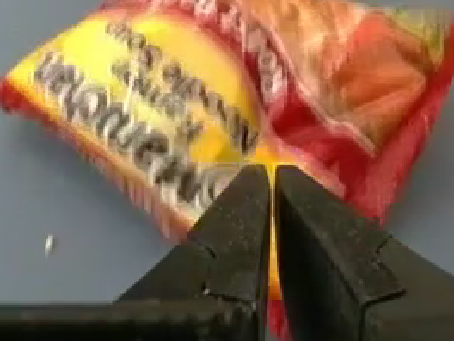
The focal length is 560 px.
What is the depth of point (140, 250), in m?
0.177
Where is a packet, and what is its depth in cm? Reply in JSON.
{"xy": [220, 71], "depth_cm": 16.9}
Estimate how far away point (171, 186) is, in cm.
15.7
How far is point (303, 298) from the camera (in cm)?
8.1
